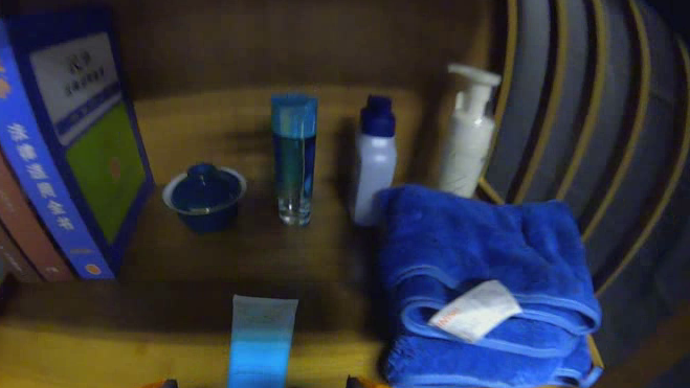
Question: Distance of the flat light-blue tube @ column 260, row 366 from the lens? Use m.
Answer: I'd say 0.179 meters.

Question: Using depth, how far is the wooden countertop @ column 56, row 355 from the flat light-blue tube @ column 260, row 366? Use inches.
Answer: The distance is about 6.3 inches.

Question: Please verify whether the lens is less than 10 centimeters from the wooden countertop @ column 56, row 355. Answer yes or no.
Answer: no

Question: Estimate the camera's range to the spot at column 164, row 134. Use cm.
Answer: Around 34.0 centimeters.

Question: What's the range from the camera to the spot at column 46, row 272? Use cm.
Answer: 21.2 centimeters.

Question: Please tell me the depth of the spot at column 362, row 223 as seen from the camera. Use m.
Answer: 0.316 meters.

